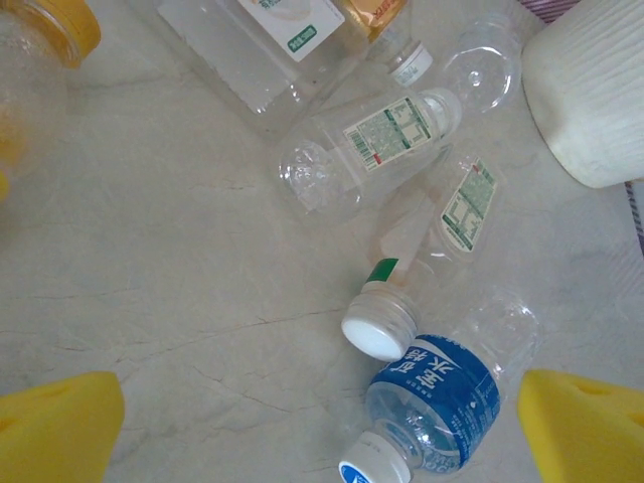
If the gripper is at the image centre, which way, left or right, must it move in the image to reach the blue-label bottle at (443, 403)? right
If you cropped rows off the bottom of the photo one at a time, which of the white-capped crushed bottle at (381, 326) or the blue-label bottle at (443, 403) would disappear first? the blue-label bottle
